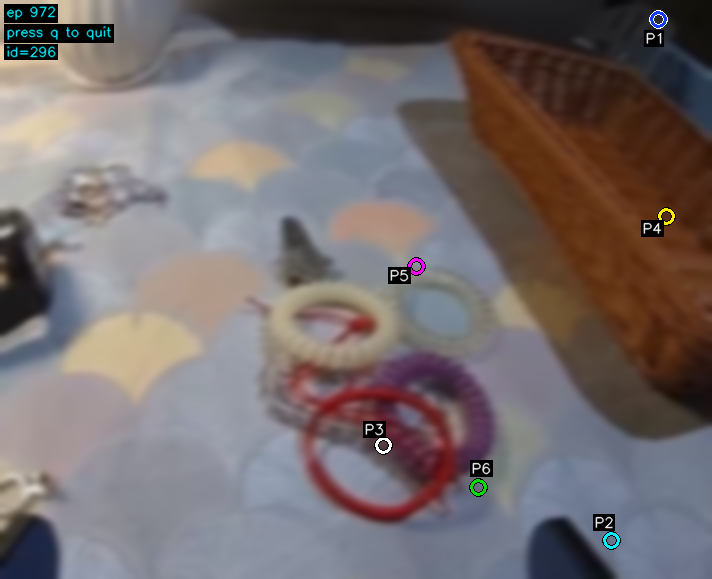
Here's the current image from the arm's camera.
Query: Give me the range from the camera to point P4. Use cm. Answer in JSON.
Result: {"estimate_cm": 37.5}
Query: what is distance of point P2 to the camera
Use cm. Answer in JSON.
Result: {"estimate_cm": 20.1}
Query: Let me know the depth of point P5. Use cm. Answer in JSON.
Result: {"estimate_cm": 29.5}
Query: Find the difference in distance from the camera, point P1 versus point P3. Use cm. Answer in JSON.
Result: {"estimate_cm": 23.8}
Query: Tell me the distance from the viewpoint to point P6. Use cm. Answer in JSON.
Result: {"estimate_cm": 21.0}
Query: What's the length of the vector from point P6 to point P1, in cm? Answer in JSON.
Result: {"estimate_cm": 47.1}
